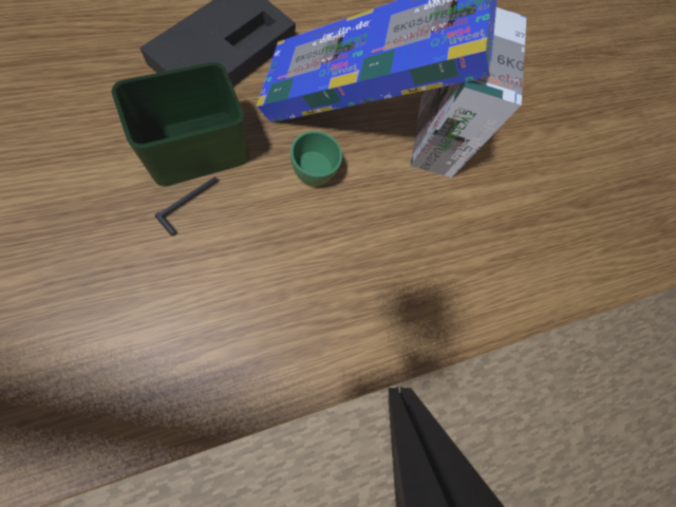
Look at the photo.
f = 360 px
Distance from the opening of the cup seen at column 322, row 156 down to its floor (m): 0.025 m
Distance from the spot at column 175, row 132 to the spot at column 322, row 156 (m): 0.142 m
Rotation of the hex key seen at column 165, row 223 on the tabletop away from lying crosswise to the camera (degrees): 42°
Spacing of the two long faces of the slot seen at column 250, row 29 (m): 0.018 m
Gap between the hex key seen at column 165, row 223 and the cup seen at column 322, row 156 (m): 0.071 m
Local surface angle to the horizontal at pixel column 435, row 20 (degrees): 38°
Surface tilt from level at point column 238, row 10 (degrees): 0°
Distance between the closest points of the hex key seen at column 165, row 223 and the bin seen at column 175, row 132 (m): 0.005 m
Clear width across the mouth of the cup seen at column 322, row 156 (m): 0.043 m
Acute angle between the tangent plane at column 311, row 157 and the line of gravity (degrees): 89°
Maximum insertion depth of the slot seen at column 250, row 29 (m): 0.016 m
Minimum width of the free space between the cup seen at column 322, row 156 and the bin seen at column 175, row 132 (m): 0.040 m
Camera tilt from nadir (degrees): 19°
